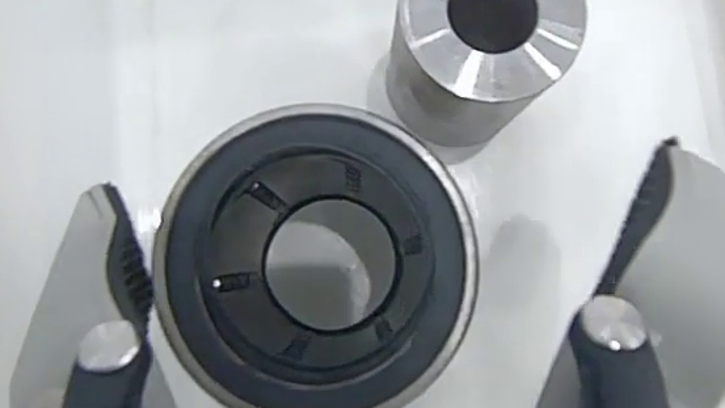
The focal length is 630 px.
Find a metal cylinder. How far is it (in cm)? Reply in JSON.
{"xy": [489, 19], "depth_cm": 12.8}
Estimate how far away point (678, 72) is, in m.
0.175
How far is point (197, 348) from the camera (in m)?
0.096
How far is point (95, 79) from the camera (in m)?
0.167
